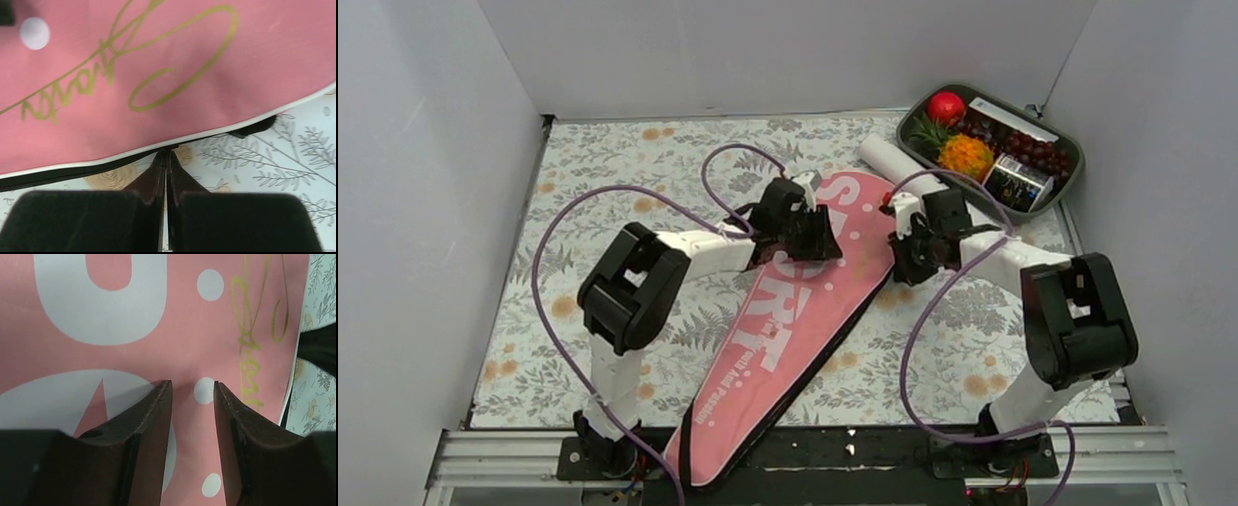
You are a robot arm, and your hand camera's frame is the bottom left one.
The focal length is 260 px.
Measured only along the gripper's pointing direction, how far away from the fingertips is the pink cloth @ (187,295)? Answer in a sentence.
The approach-axis offset between the TCP and the pink cloth @ (187,295) is 4.3 cm.
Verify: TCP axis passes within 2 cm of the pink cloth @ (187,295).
No
